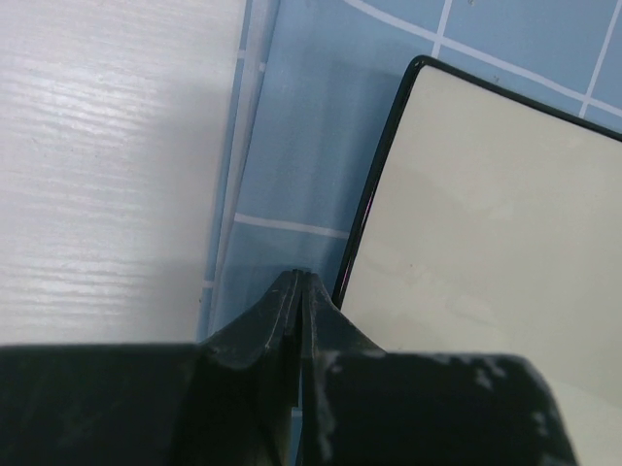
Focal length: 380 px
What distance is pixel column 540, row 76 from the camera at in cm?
19.7cm.
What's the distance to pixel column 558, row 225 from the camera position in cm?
19.7cm.
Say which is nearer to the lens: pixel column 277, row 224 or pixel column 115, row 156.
Pixel column 115, row 156.
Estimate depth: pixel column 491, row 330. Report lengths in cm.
20.0cm.
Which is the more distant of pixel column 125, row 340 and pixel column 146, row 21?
Pixel column 125, row 340.
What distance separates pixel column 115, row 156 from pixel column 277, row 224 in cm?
6.9cm.
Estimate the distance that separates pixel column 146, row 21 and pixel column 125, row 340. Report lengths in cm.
12.6cm.
